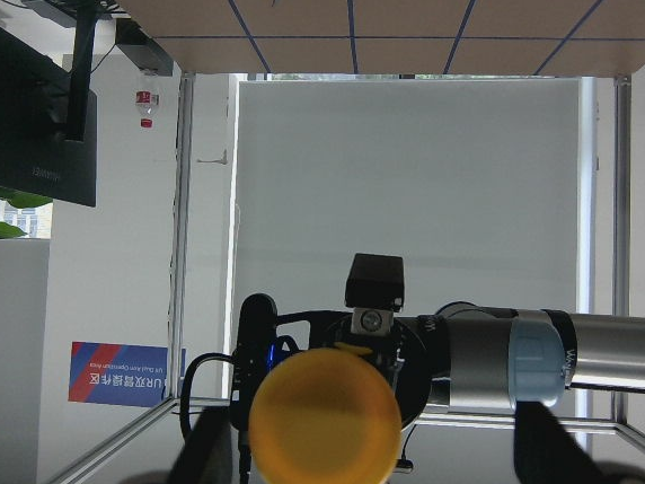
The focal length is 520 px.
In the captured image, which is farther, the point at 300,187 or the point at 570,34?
the point at 300,187

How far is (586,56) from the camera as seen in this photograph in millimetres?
1239

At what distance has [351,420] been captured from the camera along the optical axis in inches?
7.60

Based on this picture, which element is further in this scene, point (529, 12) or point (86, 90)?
point (86, 90)

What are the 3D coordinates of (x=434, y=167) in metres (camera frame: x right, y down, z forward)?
(0.513, -0.340, 2.364)

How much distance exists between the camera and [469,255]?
7.671 feet

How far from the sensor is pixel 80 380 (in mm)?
2442

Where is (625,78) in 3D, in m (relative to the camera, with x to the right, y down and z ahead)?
(0.781, -0.422, 1.311)

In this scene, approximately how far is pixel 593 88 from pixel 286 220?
1.488 meters

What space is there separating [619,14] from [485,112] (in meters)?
1.336

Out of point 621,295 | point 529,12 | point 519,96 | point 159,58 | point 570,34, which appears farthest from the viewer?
point 519,96

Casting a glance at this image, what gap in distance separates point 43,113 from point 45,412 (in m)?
1.798

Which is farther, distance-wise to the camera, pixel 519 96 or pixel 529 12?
pixel 519 96

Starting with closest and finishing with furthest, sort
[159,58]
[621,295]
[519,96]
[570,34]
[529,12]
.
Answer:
1. [529,12]
2. [570,34]
3. [621,295]
4. [159,58]
5. [519,96]

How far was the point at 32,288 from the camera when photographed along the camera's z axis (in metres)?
2.586

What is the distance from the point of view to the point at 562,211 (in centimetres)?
228.6

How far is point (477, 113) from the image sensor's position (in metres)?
2.346

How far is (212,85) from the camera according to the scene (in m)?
2.467

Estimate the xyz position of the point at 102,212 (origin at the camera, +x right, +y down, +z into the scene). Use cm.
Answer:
(-103.2, -13.8, 246.7)

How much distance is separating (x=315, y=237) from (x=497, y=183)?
34.05 inches

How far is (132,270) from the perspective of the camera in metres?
2.439

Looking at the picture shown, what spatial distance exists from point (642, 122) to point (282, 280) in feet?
5.609

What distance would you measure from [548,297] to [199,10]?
6.202 feet
